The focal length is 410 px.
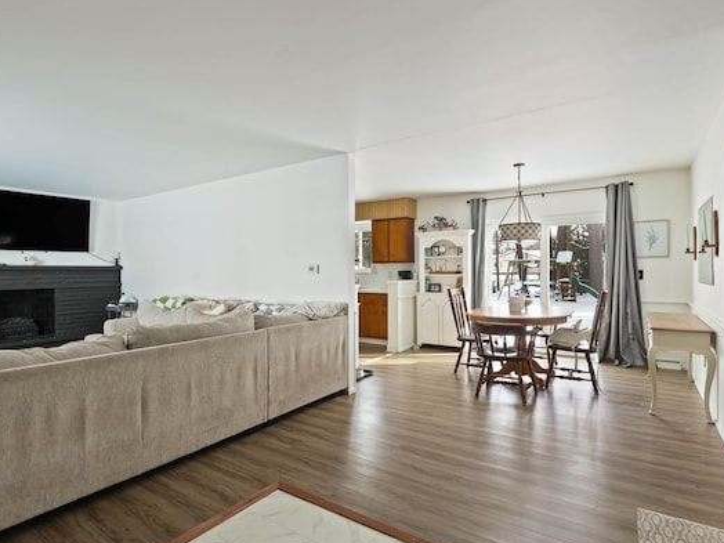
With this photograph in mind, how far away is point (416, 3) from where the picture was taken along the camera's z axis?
1863 millimetres

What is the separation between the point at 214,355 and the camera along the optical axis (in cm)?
279

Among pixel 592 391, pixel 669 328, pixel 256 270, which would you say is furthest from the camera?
pixel 256 270

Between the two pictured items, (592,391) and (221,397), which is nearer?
(221,397)

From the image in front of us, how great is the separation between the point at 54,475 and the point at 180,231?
15.0 ft

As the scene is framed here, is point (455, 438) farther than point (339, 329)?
No

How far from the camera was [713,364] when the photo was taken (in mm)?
3344

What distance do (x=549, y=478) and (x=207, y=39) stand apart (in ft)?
10.2

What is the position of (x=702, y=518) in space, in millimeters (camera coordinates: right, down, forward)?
(1664, 1211, 2094)

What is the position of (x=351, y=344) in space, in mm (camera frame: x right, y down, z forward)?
(-114, 758, 4251)

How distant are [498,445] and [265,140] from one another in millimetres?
3197

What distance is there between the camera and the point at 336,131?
11.8ft

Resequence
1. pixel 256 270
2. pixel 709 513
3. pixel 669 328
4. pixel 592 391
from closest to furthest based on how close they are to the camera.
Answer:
pixel 709 513
pixel 669 328
pixel 592 391
pixel 256 270

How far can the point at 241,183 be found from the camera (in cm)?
526

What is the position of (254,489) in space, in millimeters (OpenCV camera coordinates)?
(-608, 1233, 2298)

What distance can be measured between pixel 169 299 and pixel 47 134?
2.79m

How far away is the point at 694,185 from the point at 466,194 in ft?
9.28

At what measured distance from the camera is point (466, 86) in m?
2.79

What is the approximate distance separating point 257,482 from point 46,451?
3.57ft

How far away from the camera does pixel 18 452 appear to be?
1845 millimetres

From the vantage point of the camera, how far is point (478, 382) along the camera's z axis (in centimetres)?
419

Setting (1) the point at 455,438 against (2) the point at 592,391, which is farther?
(2) the point at 592,391

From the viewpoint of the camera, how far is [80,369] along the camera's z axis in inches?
81.8
